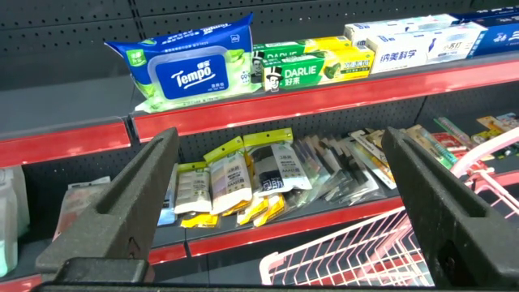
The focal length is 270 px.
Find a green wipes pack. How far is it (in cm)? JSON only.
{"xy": [190, 65], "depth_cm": 35.6}
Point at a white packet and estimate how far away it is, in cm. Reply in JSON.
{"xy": [224, 158], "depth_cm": 80.2}
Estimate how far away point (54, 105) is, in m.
0.431
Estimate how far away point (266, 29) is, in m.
0.634
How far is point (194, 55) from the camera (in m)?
0.351
